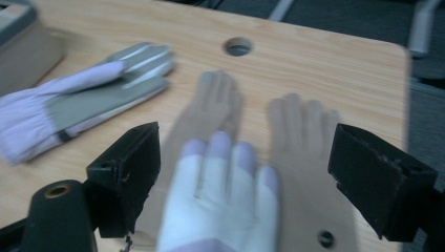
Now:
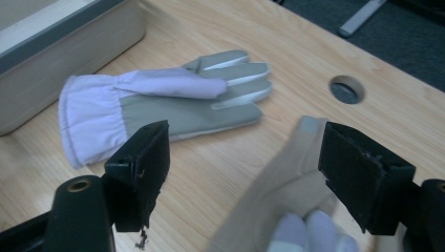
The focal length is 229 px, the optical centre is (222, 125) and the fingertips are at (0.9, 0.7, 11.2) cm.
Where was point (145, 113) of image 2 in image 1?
[67, 106]
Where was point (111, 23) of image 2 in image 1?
[23, 48]
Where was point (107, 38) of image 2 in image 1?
[24, 61]
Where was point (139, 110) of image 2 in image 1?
[61, 106]
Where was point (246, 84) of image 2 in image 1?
[150, 63]
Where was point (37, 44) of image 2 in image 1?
out of view
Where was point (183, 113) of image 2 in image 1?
[99, 98]
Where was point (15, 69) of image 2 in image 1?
out of view
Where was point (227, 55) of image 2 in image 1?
[133, 48]
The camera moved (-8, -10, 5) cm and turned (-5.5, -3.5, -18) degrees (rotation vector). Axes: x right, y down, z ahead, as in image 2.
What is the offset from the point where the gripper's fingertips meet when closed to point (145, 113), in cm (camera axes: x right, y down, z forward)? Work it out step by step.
In image 1: (67, 106)
Lens distortion: small
Without the rotation = (67, 106) rotated by (5.5, 3.5, 18) degrees = (100, 41)
Disparity in y = 41 - 113 = -72 px
Pixels from centre = 41 - 125 = -84 px
Depth = (focal length * move down - pixels from centre * move ahead) / disparity = (229 * (-10) - (-84) * 5) / (-72) = (-2290 - (-420)) / (-72) = -1870 / (-72) = 26.0 cm
Right of the camera = (x - centre x) * depth / focal length = (145 - 222) * 26.0 / 229 = -8.7 cm
Down from the camera = (y - centre y) * depth / focal length = (113 - 125) * 26.0 / 229 = -1.4 cm
Offset = (right, down, depth) - fingertips = (-8.7, -1.4, 26.0) - (0.9, 0.7, 11.2) = (-9.6, -2.1, 14.8) cm
Between the fingers? no
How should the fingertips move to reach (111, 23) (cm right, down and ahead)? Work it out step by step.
In image 1: (23, 48)
Lens distortion: small
Without the rotation = (23, 48) rotated by (5.5, 3.5, 18) degrees = (73, -30)
Disparity in y = -30 - 23 = -53 px
Pixels from centre = -30 - 125 = -155 px
Depth = (focal length * move down - pixels from centre * move ahead) / disparity = (229 * (-10) - (-155) * 5) / (-53) = (-2290 - (-775)) / (-53) = -1515 / (-53) = 28.6 cm
Right of the camera = (x - centre x) * depth / focal length = (111 - 222) * 28.6 / 229 = -13.9 cm
Down from the camera = (y - centre y) * depth / focal length = (23 - 125) * 28.6 / 229 = -12.7 cm
Offset = (right, down, depth) - fingertips = (-13.9, -12.7, 28.6) - (0.9, 0.7, 11.2) = (-14.8, -13.4, 17.4) cm
Between the fingers? no
